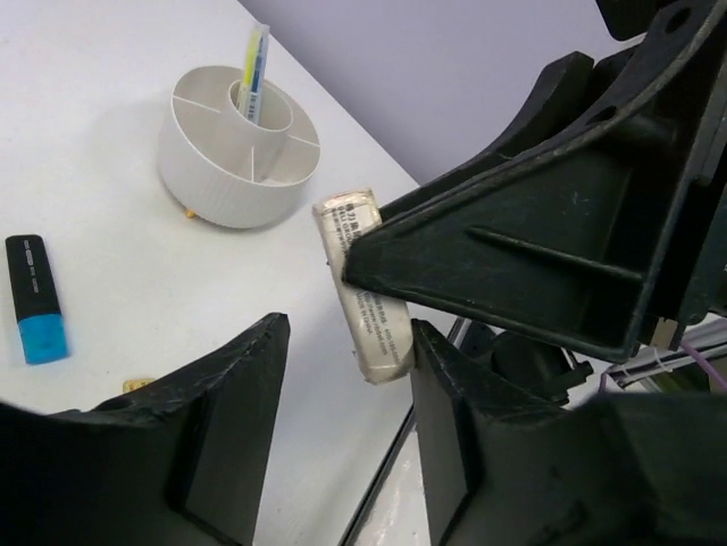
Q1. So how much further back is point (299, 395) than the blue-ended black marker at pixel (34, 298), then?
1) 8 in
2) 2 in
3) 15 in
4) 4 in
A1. 4

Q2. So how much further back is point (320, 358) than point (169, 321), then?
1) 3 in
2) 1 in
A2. 1

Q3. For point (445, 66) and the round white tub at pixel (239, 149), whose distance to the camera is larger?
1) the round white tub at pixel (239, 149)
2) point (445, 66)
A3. 2

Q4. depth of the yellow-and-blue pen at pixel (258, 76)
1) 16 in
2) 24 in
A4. 1

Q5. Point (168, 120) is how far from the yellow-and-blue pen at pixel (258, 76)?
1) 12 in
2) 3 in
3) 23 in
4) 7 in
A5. 2

